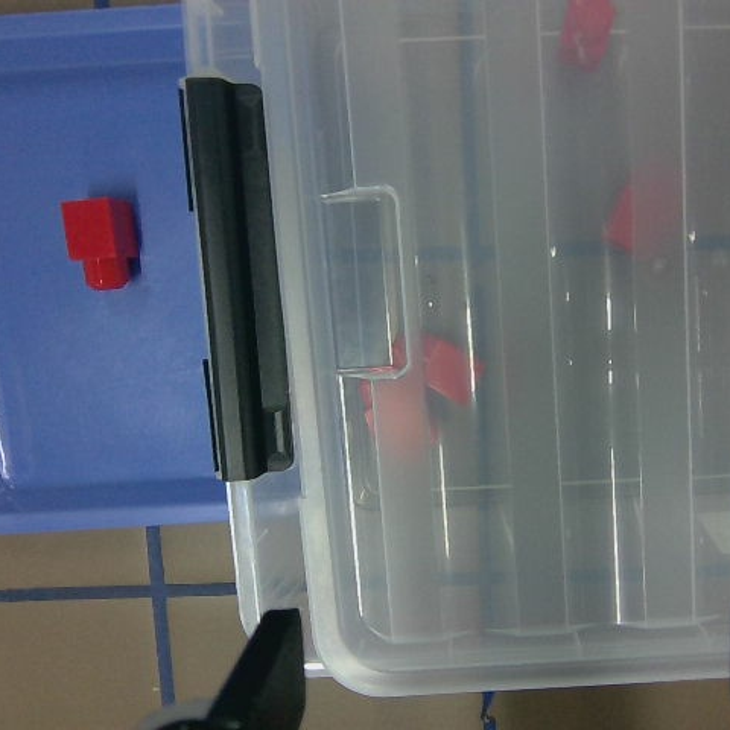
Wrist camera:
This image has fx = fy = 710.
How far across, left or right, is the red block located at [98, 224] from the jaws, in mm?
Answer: 246 millimetres left
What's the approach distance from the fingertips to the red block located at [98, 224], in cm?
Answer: 30.4 centimetres
